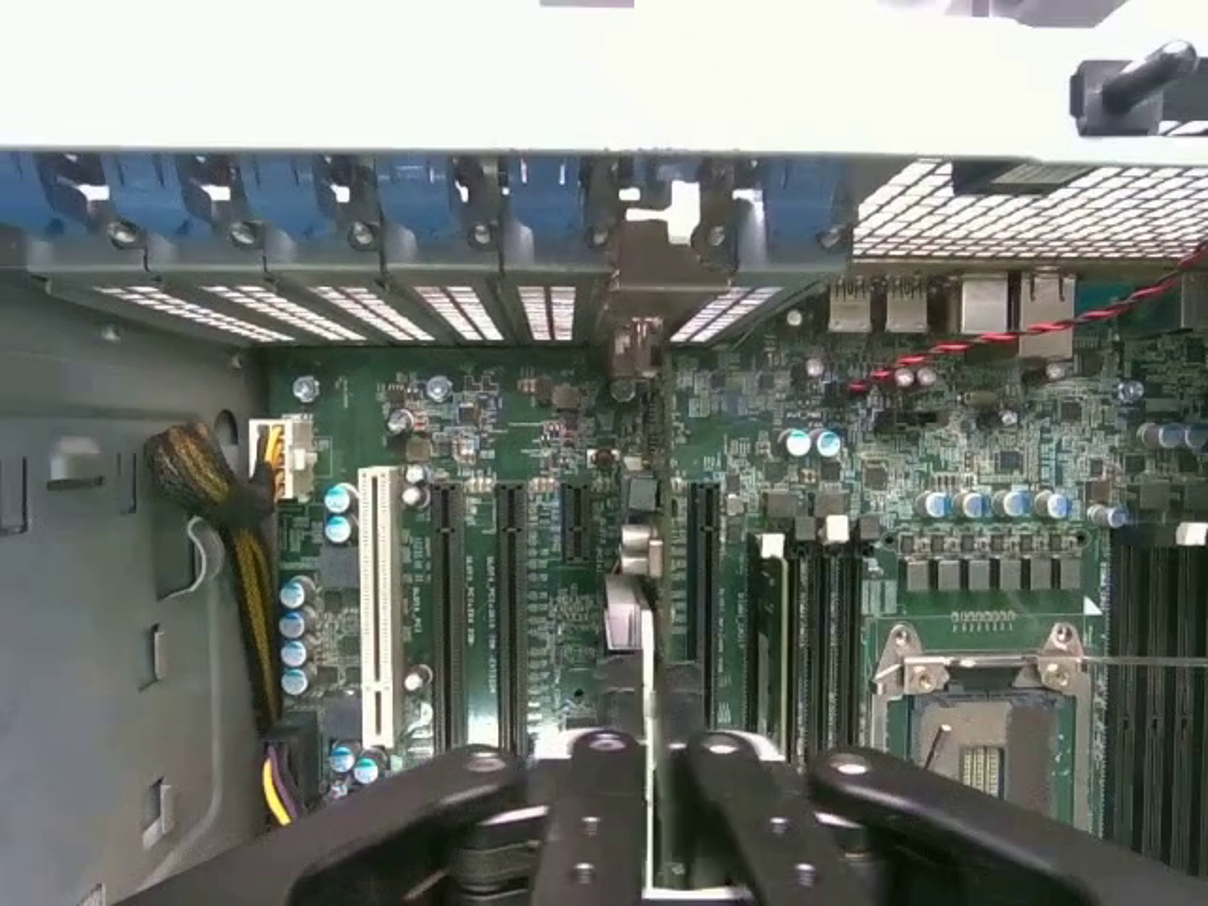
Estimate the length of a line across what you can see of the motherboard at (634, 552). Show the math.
Actual size ≈ 28.4 cm
Edge pixels: (278, 532), (1143, 581)
Size in the image = √((1143 − 278)² + (581 − 532)²) = 866 px
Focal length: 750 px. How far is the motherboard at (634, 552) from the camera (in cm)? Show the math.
Depth = focal length × actual size ÷ size in the image = 750 × 28.4 ÷ 866 = 24.6 cm
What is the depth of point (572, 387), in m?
0.24
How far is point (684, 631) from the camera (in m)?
0.24
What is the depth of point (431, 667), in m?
0.24
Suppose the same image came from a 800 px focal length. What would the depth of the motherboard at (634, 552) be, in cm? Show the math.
Depth = focal length × actual size ÷ size in the image = 800 × 28.4 ÷ 866 = 26.2 cm
